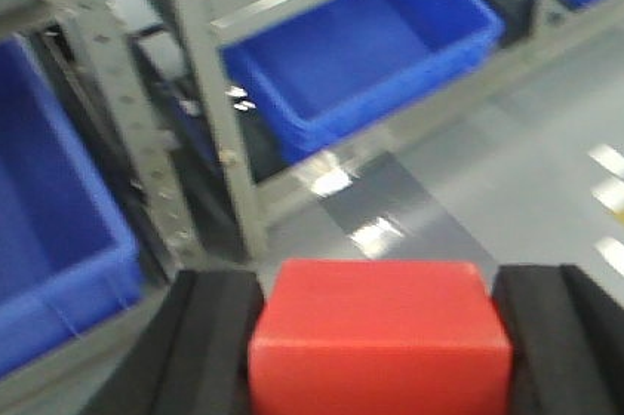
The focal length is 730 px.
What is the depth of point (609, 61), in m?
1.536
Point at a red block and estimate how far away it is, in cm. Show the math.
Location: (380, 383)
Endpoints: (249, 379), (510, 379)
Size in the image = 510 - 249 = 261 px
True size ~ 3.5 cm
Distance = focal length * true size / size in the image = 730 * 3.5 / 261 = 9.8 cm
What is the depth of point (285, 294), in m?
0.112
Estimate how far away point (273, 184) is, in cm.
116.6
